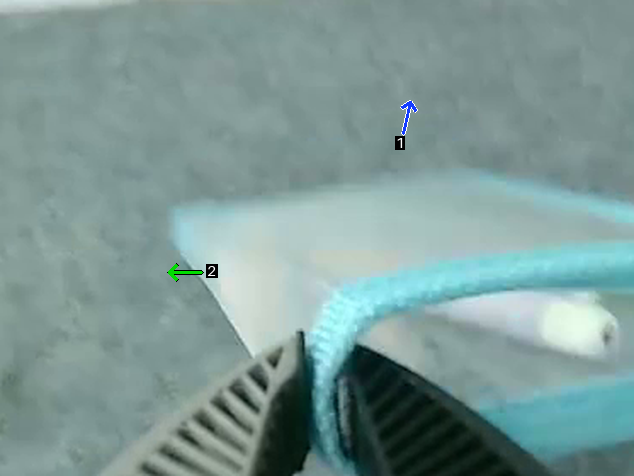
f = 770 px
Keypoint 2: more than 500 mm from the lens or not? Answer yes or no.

No.

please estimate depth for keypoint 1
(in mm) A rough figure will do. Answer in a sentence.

That's 389 mm.

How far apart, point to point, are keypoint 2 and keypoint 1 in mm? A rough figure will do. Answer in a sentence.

I get 150 mm.

